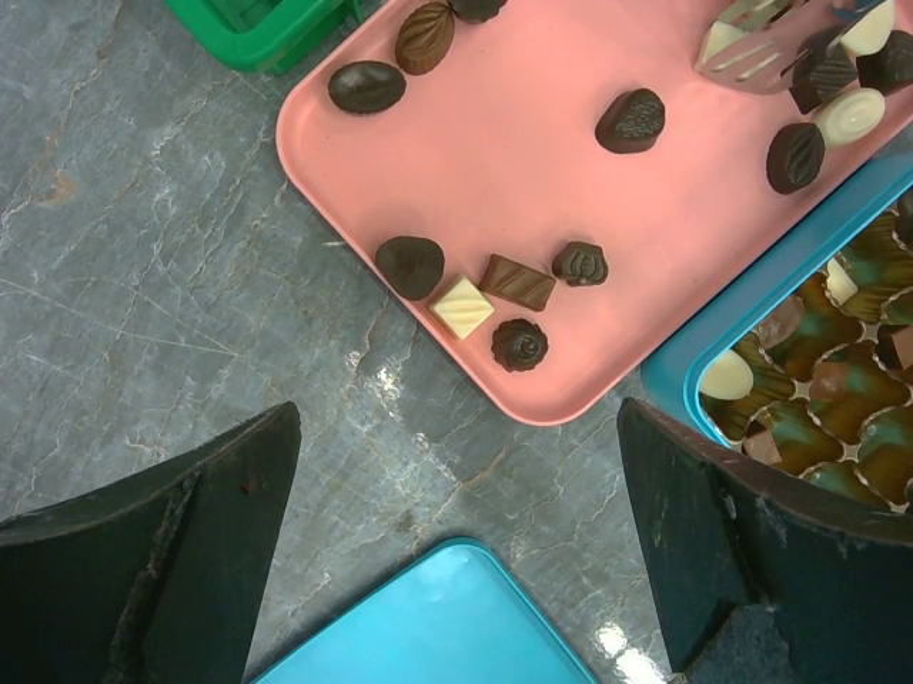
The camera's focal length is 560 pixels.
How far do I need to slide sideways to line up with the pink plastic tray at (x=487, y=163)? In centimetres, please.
I'd say 1.4 centimetres right.
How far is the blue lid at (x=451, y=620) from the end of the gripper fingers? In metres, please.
Distance is 0.224 metres.
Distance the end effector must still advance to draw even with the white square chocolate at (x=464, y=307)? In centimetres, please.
Around 11.5 centimetres forward.
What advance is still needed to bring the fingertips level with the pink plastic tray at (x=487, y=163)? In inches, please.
About 7.0 inches along the axis.
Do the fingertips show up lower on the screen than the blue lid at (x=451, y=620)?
No.
